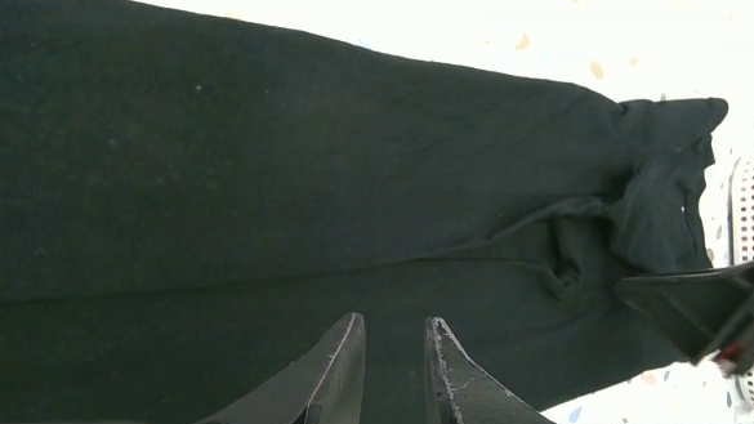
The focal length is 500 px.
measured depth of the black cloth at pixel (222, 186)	9.1 inches
